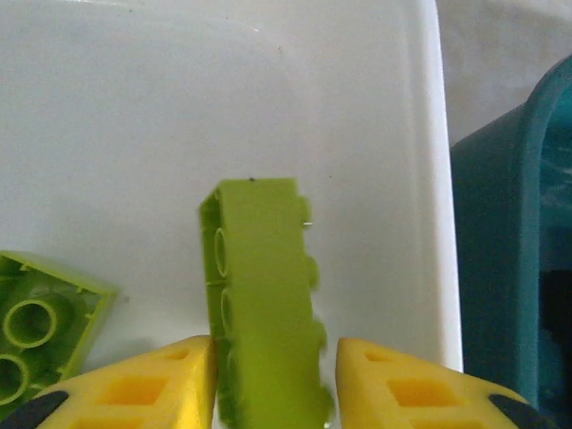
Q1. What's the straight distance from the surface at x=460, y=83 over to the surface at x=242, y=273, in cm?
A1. roughly 15.2 cm

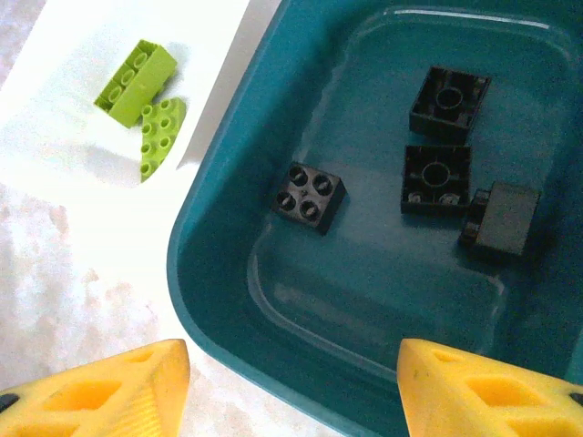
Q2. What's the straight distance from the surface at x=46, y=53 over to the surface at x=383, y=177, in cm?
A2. roughly 25.1 cm

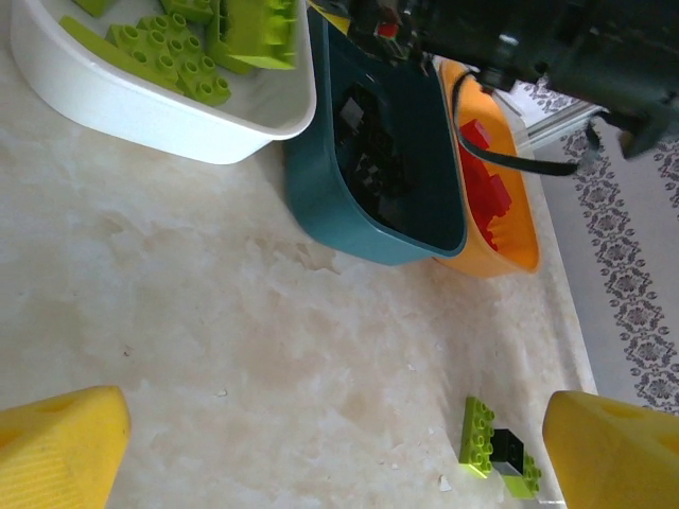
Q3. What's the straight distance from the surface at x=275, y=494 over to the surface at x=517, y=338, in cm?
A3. roughly 38.8 cm

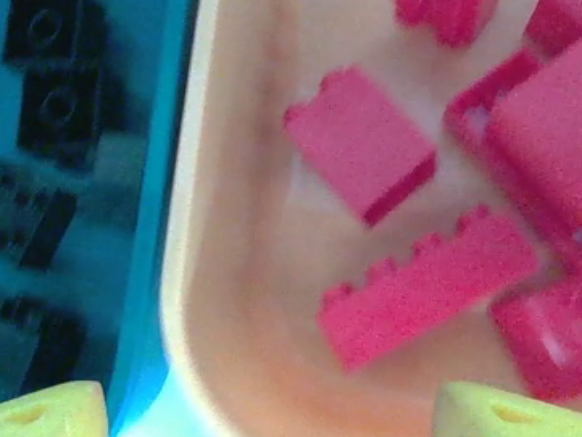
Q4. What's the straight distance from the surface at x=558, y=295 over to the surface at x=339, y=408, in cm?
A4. roughly 7.5 cm

